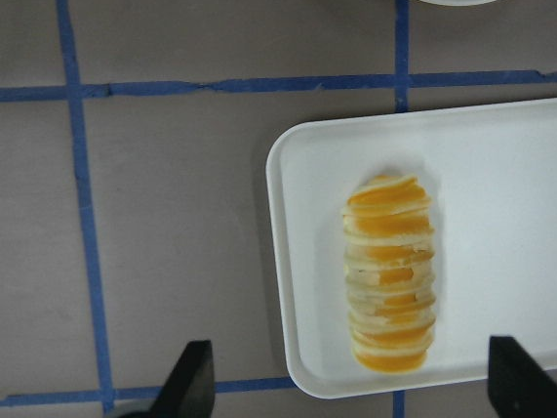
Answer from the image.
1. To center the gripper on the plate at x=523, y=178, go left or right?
right
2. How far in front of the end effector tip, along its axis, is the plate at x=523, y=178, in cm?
20.0
